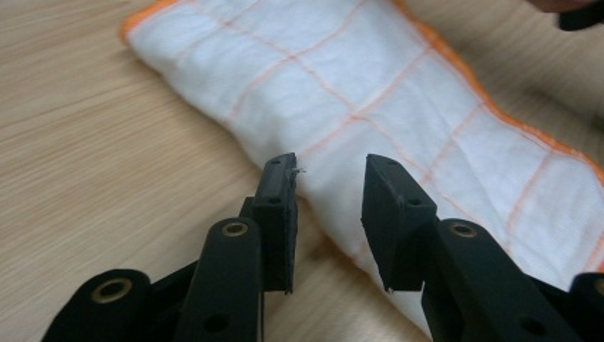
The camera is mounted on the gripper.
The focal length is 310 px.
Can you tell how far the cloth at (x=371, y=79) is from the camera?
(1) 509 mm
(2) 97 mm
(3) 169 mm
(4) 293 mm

3

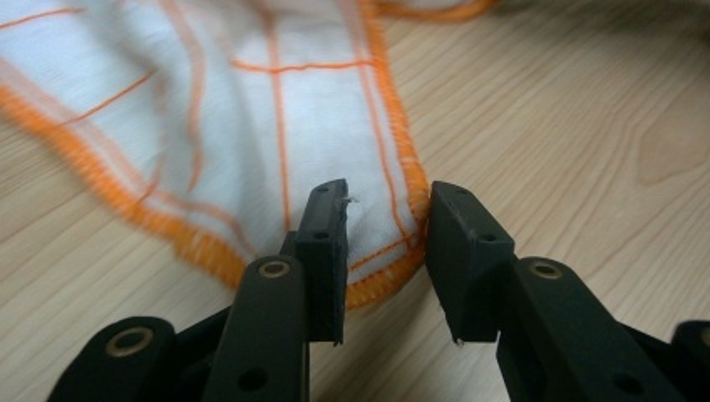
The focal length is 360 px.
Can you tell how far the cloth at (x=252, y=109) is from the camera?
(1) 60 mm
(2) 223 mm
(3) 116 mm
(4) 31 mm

3

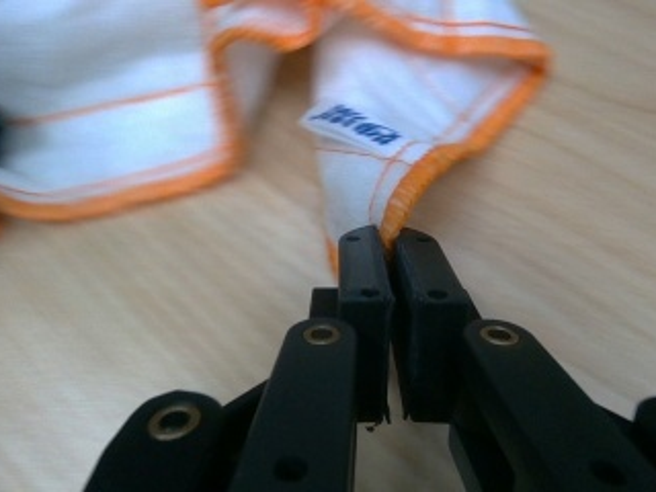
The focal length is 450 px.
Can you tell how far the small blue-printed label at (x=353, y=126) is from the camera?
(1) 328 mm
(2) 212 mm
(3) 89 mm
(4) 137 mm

4

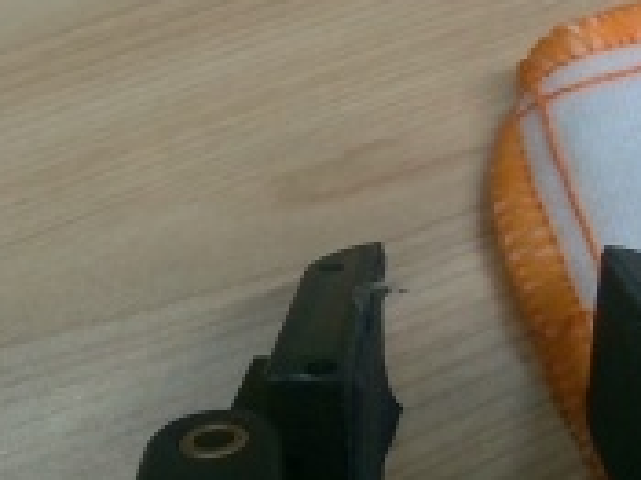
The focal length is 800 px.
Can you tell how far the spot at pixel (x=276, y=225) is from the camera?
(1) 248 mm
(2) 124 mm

2

